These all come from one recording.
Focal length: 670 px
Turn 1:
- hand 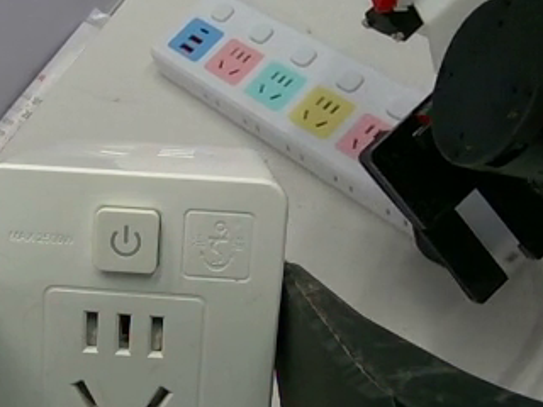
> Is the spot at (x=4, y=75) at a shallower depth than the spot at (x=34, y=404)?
No.
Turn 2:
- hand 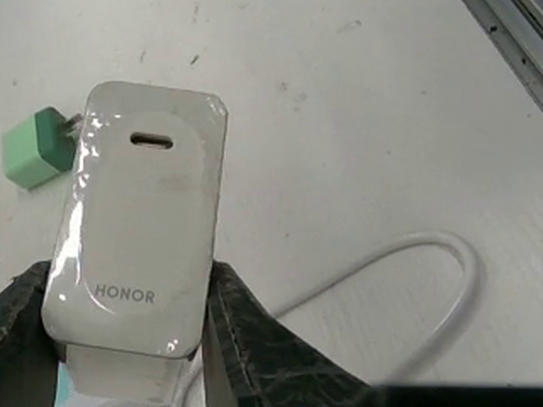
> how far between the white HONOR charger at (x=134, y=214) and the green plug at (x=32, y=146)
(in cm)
33.3 centimetres or so.
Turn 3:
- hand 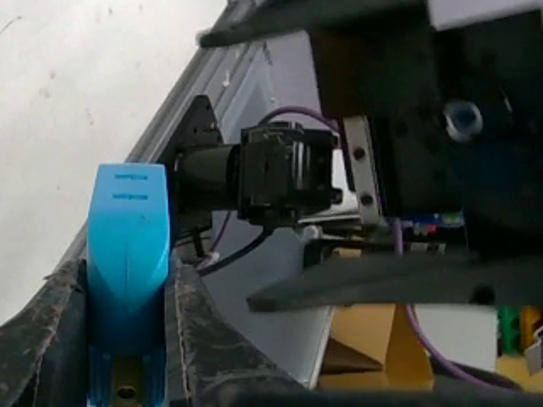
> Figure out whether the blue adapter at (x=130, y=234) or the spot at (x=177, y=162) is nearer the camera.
It looks like the blue adapter at (x=130, y=234) is nearer.
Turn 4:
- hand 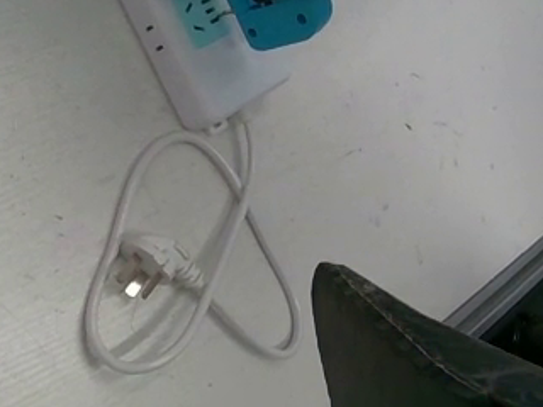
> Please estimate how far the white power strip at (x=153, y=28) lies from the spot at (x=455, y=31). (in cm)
Best guess: 32.8 centimetres.
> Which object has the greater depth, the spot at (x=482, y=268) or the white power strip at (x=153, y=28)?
The spot at (x=482, y=268), by depth.
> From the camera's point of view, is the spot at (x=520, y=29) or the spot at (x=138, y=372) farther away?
The spot at (x=520, y=29) sits farther back.
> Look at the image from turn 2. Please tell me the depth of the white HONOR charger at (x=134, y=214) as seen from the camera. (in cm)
12.0 centimetres, roughly.
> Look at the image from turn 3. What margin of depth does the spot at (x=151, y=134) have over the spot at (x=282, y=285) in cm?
I'd say 35.2 centimetres.
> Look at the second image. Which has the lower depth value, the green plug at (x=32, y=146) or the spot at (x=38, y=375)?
I'd say the spot at (x=38, y=375).
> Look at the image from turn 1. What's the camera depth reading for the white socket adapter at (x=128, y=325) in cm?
Close to 12.5 centimetres.
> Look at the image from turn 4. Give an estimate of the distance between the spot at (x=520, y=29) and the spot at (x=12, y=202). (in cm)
Roughly 53.6 centimetres in a straight line.
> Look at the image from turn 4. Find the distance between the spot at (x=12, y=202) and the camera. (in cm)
That's 33.6 centimetres.
